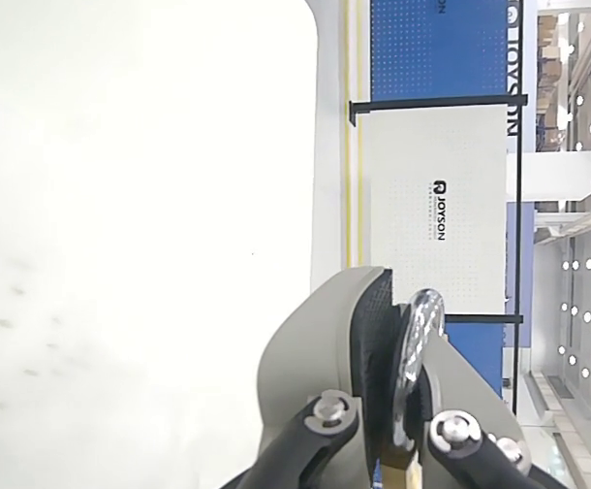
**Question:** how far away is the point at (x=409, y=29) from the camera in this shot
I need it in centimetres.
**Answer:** About 320.1 cm from the camera.

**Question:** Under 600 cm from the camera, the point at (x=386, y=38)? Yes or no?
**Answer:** Yes.

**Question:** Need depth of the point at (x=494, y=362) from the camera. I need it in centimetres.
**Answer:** The depth is 295.7 cm.

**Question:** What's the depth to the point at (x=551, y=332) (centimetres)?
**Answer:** 888.7 cm.

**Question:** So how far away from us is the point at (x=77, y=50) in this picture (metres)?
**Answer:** It's roughly 0.305 m from the lens.

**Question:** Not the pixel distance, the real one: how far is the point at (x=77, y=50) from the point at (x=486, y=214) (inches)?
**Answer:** About 118.3 in.

